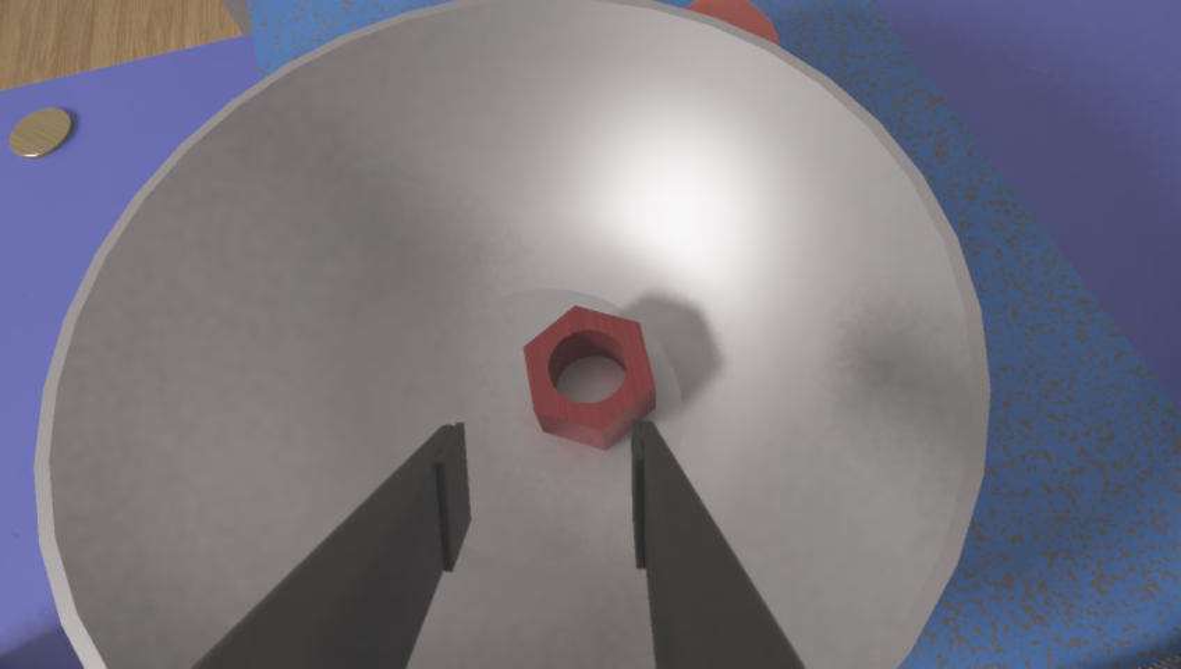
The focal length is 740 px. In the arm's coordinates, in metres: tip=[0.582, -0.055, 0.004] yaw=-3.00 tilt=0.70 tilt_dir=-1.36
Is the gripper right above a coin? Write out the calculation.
Coin: pixel (41, 133)
Spot straight below the gripper: (591, 553)
Error right in the image ≈ -0.205 m
Error up in the image ≈ 0.158 m
Image right, in the arm's axes = (cos(yaw), sin(yaw)) = (cos(-3.00), sin(-3.00)) = (-0.990, -0.141)
Image up, in the arm's axes = (-sin(yaw), cos(yaw)) = (0.141, -0.990)
Move = error right · image right + error up · image up = -0.205 · (-0.990, -0.141) + 0.158 · (0.141, -0.990) = (0.225, -0.128) m
New position = tip + move = (0.582, -0.055) + (0.225, -0.128) = (0.807, -0.183) m
Distance to move = √(0.225² + (-0.128)²) = 0.259 m
Lined up (within 0.02 m)? 0.259 ≥ 0.02, so no
